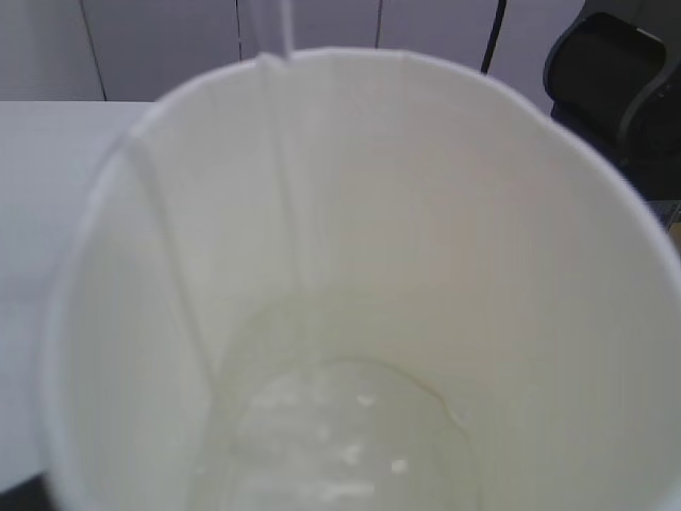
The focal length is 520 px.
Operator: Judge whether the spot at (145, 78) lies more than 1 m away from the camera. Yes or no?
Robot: Yes
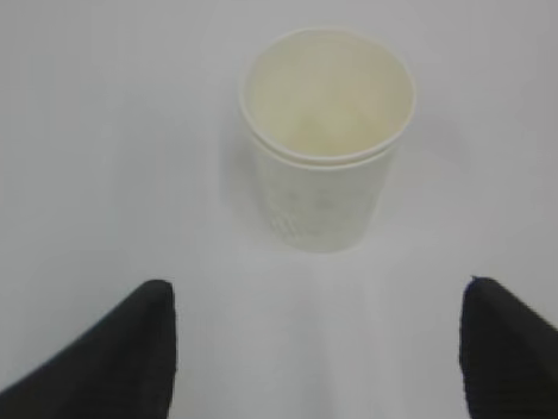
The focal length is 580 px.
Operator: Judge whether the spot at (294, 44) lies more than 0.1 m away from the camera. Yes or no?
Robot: Yes
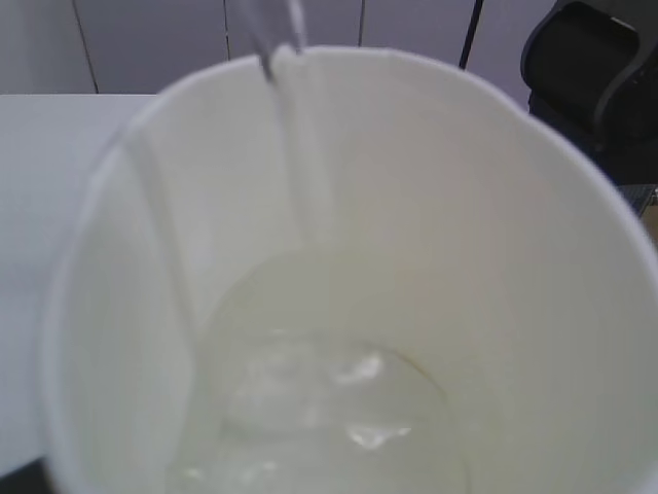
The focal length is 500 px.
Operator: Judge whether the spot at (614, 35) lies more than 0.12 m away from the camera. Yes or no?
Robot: Yes
